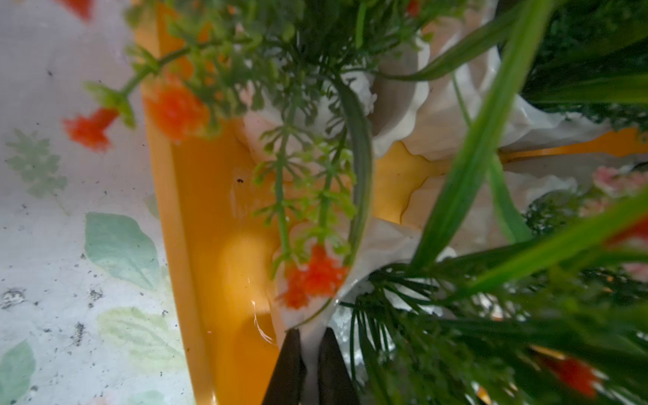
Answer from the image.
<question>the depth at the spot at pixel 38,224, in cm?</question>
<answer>13.1cm</answer>
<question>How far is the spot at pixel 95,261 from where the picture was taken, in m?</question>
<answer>0.141m</answer>
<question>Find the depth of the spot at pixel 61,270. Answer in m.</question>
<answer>0.135m</answer>
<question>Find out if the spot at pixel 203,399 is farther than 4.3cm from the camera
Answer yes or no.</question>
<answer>yes</answer>
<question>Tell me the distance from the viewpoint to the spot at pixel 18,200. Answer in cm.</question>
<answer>12.8cm</answer>
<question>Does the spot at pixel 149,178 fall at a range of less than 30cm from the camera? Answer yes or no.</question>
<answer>yes</answer>
